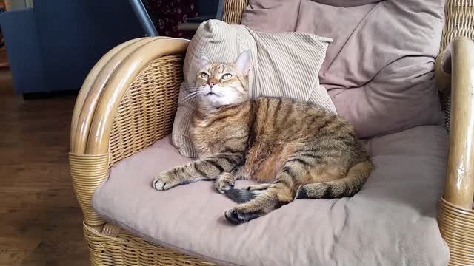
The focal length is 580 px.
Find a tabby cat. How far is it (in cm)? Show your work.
Location: (266, 145)
Edges: (191, 125), (367, 176)
Apparent size = √((367 - 191)² + (176 - 125)²) = 183 px
Actual size ≈ 41.9 cm
Depth = focal length × actual size / apparent size = 580 × 41.9 / 183 = 132.8 cm
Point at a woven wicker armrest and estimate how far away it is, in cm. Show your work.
Location: (123, 109)
Edges: (75, 192), (166, 37)
Apparent size = √((166 - 75)² + (192 - 37)²) = 180 px
Actual size ≈ 39.2 cm
Depth = focal length × actual size / apparent size = 580 × 39.2 / 180 = 126.3 cm
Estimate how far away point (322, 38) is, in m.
1.455
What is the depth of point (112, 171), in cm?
123.8
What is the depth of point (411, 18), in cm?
137.2
